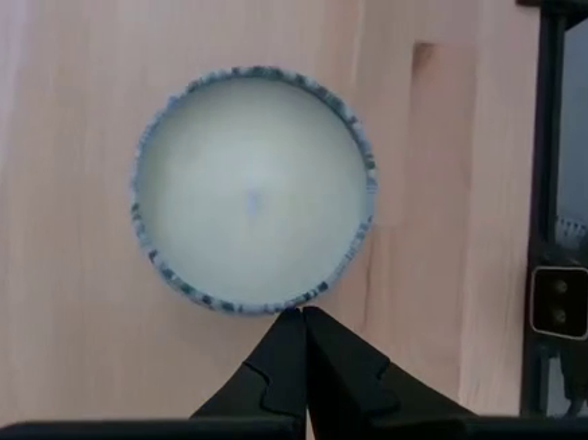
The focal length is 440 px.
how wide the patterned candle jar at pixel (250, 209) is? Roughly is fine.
I'd put it at 59mm.
